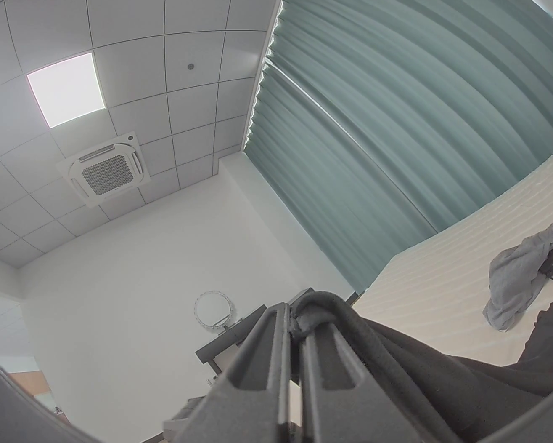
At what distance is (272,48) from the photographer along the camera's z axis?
1986 mm

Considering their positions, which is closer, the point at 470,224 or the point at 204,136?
the point at 470,224

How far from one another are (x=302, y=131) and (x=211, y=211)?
1.846 m

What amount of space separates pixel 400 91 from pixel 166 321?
3.519 m

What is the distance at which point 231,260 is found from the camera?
3086 millimetres

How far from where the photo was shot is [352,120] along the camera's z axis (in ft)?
5.778

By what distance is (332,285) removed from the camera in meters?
2.962

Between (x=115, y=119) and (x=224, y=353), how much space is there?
2.856 meters

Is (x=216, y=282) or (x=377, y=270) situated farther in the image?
(x=216, y=282)

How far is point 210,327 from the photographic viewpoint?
2.693 meters

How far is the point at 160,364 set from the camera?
236.5 cm

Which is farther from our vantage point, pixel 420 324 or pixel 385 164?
pixel 385 164

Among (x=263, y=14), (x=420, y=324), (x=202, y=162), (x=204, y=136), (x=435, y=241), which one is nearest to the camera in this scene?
(x=420, y=324)

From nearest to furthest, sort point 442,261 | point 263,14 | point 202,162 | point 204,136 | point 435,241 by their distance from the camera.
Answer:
point 442,261 → point 435,241 → point 263,14 → point 204,136 → point 202,162

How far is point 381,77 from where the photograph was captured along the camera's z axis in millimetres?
1341

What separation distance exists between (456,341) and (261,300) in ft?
8.835

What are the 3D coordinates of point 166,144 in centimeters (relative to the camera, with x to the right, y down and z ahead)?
(-137.6, -92.1, 243.7)

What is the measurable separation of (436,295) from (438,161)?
1114mm

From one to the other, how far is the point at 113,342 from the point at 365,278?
339.4cm

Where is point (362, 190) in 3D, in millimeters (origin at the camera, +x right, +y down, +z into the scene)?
(864, -301, 2067)

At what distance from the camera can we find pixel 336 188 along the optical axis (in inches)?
92.58

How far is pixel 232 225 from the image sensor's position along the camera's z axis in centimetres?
328.5

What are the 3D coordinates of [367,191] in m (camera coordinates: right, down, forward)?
(0.898, -0.280, 2.031)
